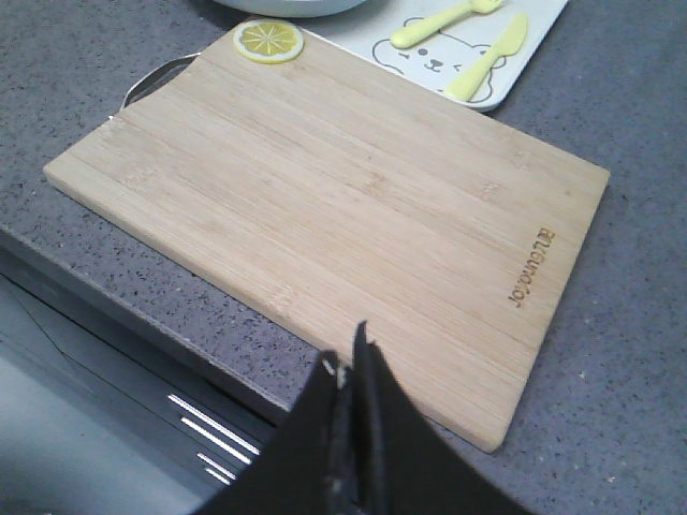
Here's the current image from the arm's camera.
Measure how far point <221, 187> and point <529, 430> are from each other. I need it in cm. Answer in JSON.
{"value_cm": 24.3}
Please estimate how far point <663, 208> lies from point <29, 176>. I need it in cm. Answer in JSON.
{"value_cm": 46.6}
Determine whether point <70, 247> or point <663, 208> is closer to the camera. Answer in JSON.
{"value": "point <70, 247>"}
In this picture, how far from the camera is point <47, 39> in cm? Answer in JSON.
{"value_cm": 44.7}
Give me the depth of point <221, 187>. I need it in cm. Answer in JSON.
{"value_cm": 35.7}
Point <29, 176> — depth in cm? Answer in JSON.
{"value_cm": 36.6}
